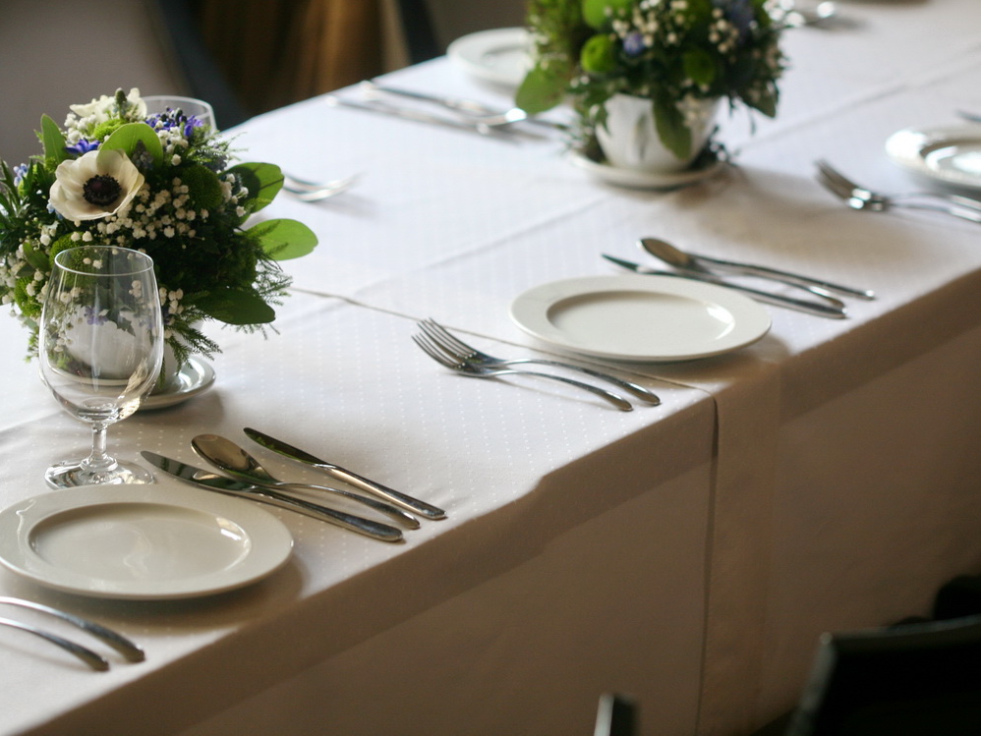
Input: Tell me the distance from the viewpoint to the silver spoon located at (x=744, y=267). Answer in m.
Output: Close to 1.84 m.
Input: What is the direct line distance between the silver knife located at (x=270, y=498) and the white ceramic cup vase located at (x=643, y=134)? Answer in m.
Output: My estimate is 0.68 m.
Input: What's the distance from my viewpoint to the wine glass located at (x=100, y=351)? Answer in m.
Output: Approximately 1.41 m.
Input: Which sits closer to the camera, the surface at (x=375, y=168) or the silver knife located at (x=270, y=498), in this frame?
Output: the silver knife located at (x=270, y=498)
Input: I'd like to know which is nearer the camera: the white dinner plate located at (x=137, y=540) or the surface at (x=450, y=300).
Output: Looks like the white dinner plate located at (x=137, y=540).
Input: which one closer to camera, the white ceramic cup vase located at (x=643, y=134) or the surface at (x=771, y=374)?
Output: Closer: the surface at (x=771, y=374)
Input: how far between the white dinner plate located at (x=137, y=540) and the silver spoon located at (x=744, y=267)
Answer in m.
Output: Roughly 0.65 m.
